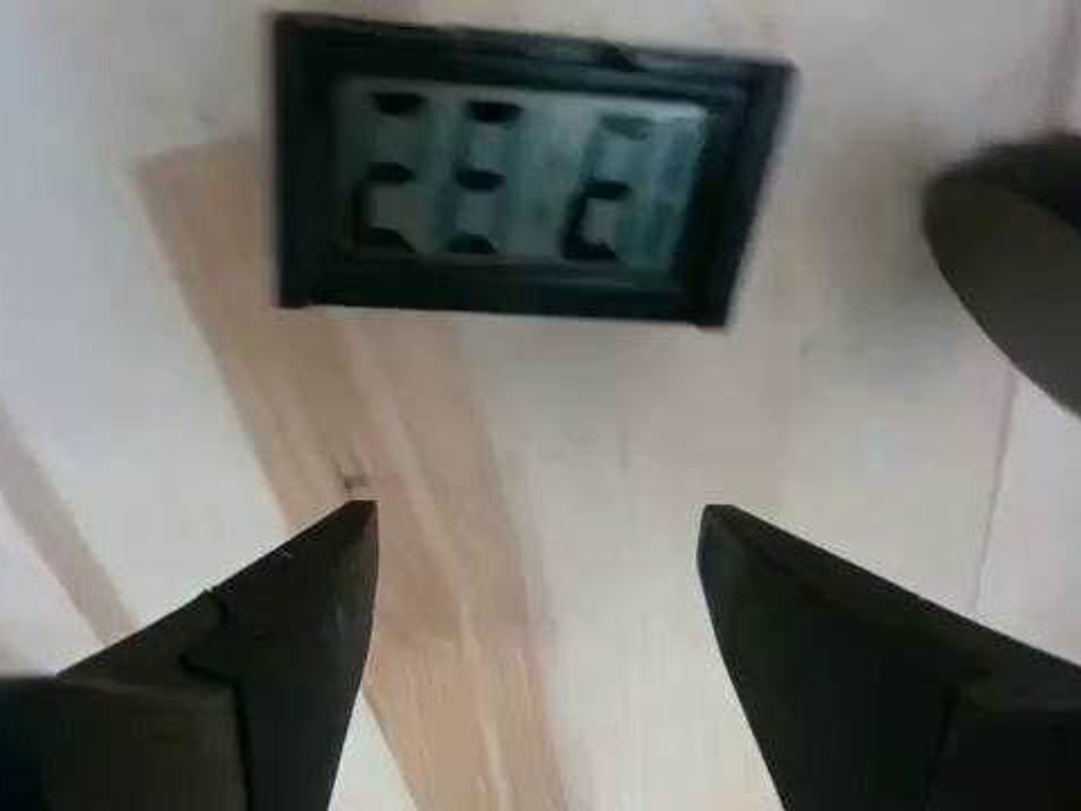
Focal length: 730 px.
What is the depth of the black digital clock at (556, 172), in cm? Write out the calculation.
Physical span ≈ 6.2 cm
Opposite edges: (280, 160), (759, 182)
Apparent span = √((759 - 280)² + (182 - 160)²) = 480 px
Distance from the camera = focal length · physical span / apparent span = 730 · 6.2 / 480 = 9.4 cm
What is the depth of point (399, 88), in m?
0.09
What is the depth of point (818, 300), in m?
0.12
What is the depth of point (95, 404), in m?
0.12
